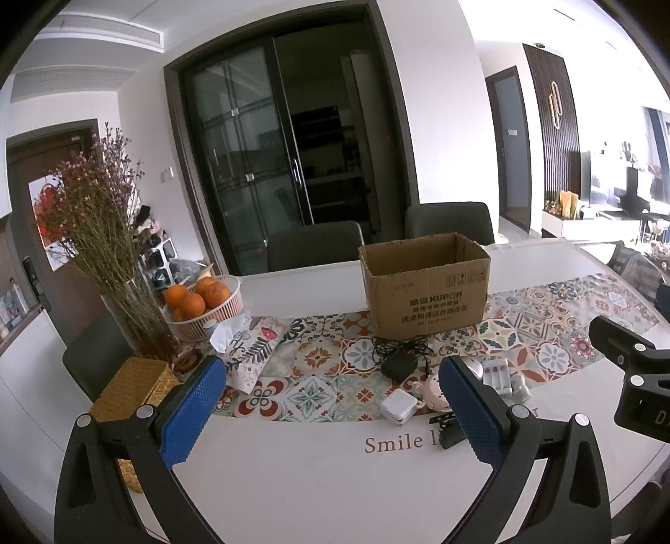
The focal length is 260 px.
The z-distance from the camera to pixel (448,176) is 142.5 cm.
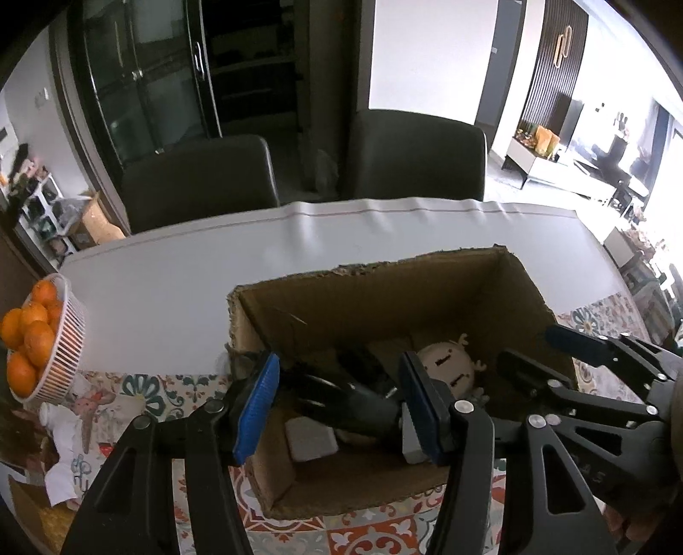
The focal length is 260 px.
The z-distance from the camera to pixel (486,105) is 230.0 cm.
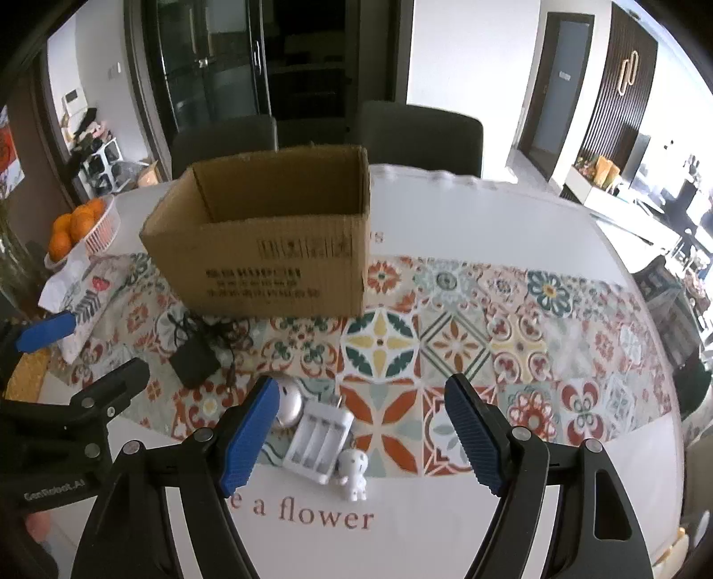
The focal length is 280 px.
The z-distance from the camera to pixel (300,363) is 29.6 cm.
